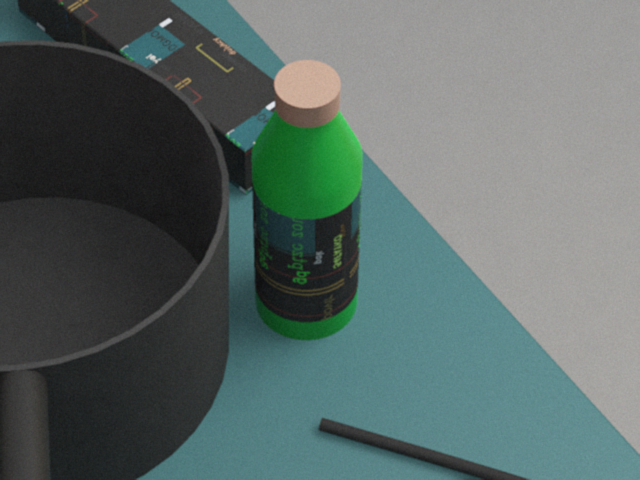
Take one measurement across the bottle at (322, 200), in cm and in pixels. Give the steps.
Physical size ≈ 5.1 cm
Edge pixels: (253, 200), (360, 200)
Size in the image = 360 - 253 = 107 px
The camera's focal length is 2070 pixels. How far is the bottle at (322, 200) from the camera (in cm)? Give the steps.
Distance from the camera = focal length * physical size / size in the image = 2070 * 5.1 / 107 = 98.7 cm
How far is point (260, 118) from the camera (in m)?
1.09
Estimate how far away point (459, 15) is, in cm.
249.2
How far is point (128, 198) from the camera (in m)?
1.08
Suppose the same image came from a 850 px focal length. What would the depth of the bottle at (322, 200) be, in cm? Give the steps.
Distance from the camera = focal length * physical size / size in the image = 850 * 5.1 / 107 = 40.5 cm
